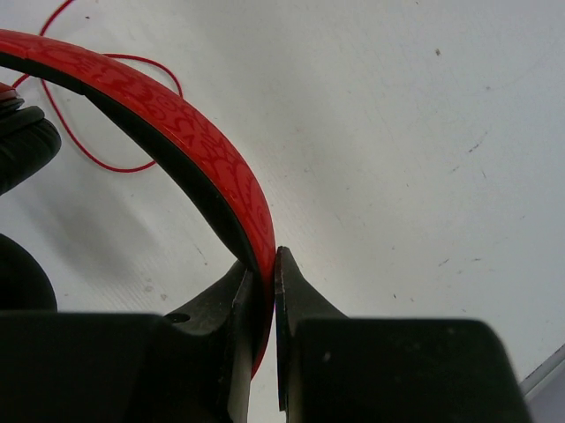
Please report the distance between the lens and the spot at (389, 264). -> approximately 366 mm
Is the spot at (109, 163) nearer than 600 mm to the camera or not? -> yes
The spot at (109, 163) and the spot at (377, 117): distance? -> approximately 263 mm
